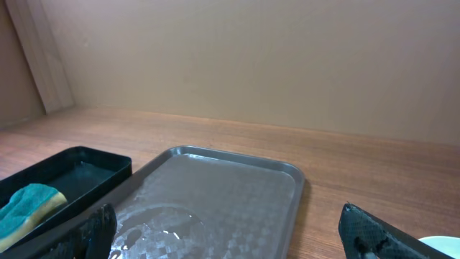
| the green sponge fingertip range (millimetres) | 414 |
